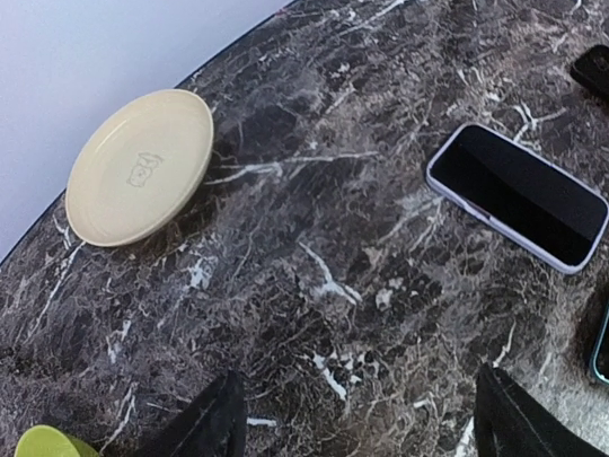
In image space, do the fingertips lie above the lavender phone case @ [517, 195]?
no
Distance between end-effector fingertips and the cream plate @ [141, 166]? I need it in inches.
about 15.2 in
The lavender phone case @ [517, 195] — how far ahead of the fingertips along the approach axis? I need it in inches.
about 7.9 in
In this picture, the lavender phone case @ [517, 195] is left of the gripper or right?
right
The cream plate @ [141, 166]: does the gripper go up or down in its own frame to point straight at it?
down
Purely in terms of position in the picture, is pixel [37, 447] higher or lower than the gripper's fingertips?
lower
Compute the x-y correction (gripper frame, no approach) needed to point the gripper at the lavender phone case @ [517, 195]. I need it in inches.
right 5.0 in, down 1.4 in
